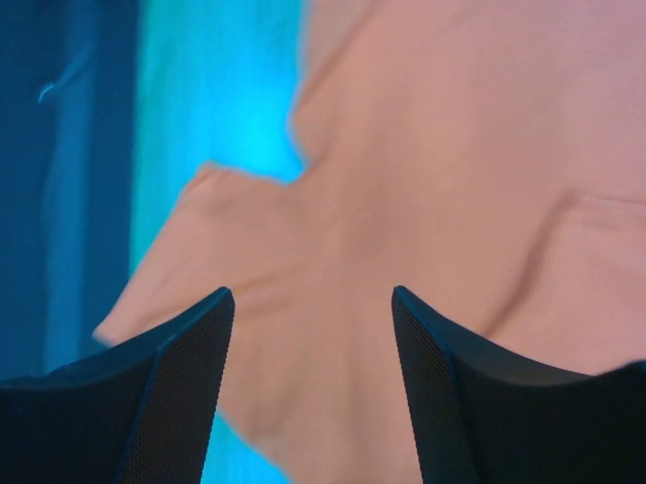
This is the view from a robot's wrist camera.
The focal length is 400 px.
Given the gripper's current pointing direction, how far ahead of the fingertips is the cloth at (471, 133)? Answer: 15.3 cm
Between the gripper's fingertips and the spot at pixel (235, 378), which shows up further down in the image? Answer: the spot at pixel (235, 378)
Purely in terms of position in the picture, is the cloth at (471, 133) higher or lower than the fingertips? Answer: higher
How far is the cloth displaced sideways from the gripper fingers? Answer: right: 10.7 cm
